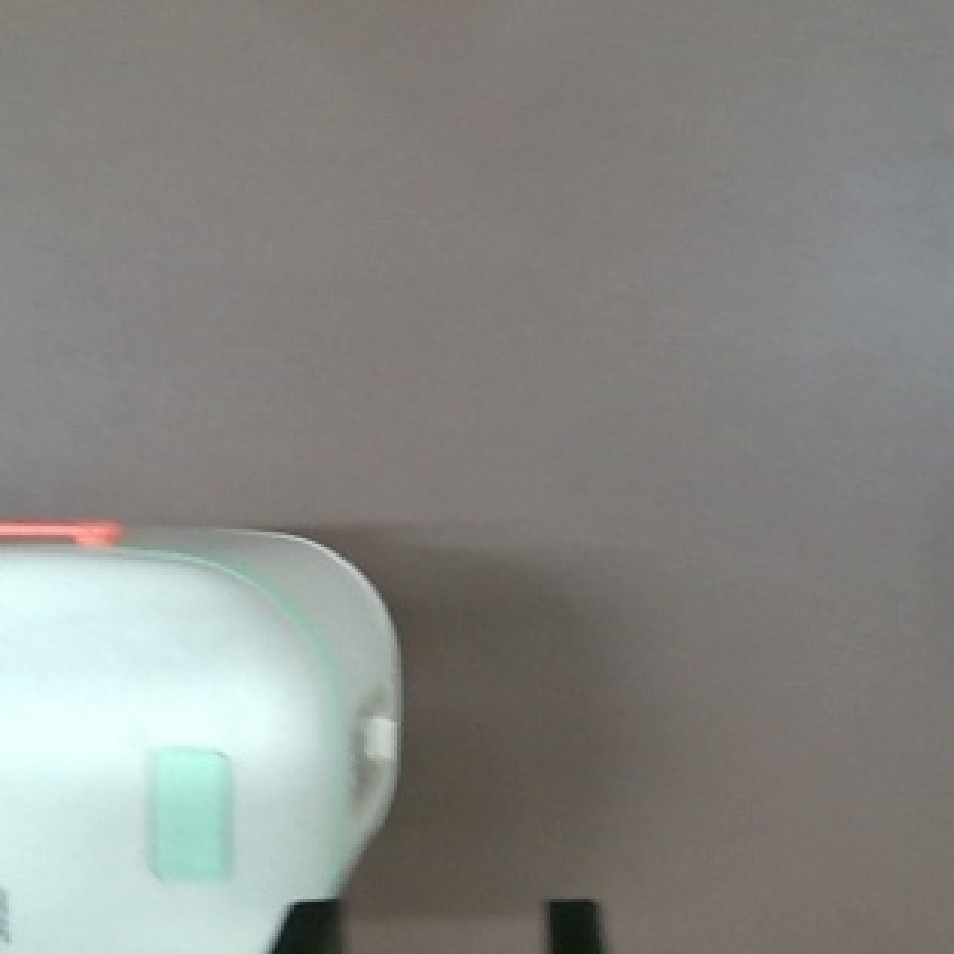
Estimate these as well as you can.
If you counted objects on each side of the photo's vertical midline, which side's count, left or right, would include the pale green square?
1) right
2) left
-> 2
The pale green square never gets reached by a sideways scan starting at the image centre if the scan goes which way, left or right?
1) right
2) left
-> 1
